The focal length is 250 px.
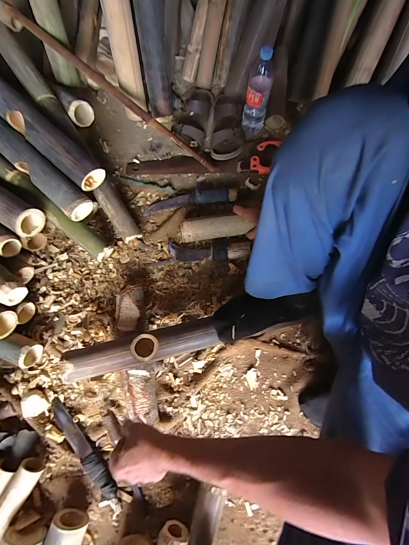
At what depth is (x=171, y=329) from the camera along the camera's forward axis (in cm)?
58.4

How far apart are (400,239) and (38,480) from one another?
0.826 metres

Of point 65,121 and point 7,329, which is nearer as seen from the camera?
point 7,329

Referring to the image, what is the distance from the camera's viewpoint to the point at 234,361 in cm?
64.5

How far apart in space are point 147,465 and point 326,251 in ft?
1.315

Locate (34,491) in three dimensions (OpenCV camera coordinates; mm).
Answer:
(-385, 498, 565)

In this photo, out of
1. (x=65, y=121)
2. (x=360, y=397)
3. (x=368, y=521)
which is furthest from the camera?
(x=65, y=121)

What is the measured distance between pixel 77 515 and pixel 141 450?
370mm

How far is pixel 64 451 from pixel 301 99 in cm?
122.0

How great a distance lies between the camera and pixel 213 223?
0.682m

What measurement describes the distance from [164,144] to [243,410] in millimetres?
837

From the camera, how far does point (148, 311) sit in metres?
0.682

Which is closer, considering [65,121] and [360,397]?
[360,397]

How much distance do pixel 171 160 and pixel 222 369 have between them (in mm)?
652

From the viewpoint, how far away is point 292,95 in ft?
2.703

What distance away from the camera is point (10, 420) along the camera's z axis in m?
0.610

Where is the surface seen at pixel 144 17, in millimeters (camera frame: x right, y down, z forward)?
(-151, -646, 629)

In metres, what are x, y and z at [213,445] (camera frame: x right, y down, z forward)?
(0.013, 0.244, 0.352)

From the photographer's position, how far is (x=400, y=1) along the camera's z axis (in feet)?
2.026

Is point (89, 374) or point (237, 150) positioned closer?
point (89, 374)

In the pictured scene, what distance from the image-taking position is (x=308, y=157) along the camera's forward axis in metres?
0.218

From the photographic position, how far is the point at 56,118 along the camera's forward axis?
26.79 inches

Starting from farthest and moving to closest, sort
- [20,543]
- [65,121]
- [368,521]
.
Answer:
[65,121] > [20,543] > [368,521]
